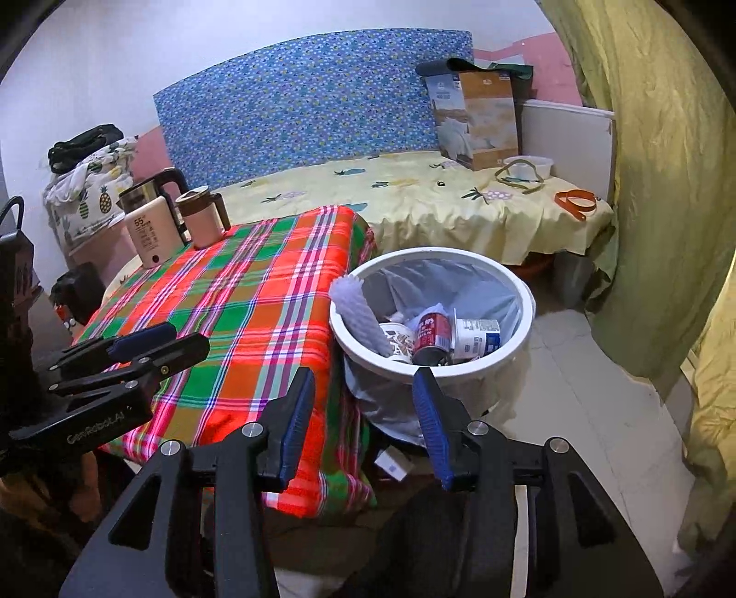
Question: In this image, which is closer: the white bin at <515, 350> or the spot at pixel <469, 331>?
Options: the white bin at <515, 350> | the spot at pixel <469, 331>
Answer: the white bin at <515, 350>

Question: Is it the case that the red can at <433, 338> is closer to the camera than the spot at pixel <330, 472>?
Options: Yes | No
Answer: No

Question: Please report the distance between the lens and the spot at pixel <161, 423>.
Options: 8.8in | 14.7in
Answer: 8.8in

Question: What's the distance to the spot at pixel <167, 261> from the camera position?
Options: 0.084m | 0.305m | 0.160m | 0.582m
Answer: 0.582m

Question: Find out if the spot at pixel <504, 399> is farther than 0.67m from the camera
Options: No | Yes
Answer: No

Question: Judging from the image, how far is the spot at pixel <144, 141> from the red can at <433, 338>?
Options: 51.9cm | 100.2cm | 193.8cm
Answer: 193.8cm

